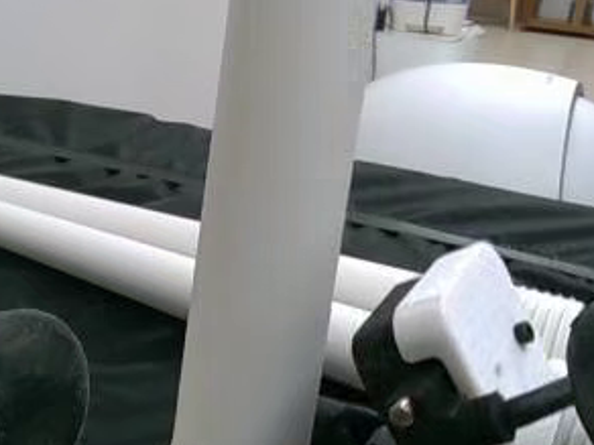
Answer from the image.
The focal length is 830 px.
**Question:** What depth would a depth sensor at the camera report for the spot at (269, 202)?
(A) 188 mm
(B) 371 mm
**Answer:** A

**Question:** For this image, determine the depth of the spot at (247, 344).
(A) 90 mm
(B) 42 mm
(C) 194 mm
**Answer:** C

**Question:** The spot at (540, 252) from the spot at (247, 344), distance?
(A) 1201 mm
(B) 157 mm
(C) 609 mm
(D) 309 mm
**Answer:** D

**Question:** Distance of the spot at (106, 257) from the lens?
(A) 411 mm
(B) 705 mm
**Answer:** A

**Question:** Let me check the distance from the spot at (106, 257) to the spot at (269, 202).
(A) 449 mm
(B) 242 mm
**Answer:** B

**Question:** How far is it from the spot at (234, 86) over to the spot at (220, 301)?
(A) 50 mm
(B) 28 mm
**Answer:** A

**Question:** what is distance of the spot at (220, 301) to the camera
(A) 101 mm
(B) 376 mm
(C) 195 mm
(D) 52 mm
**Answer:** C

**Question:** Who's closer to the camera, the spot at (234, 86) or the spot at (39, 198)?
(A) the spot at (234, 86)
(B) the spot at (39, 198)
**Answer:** A

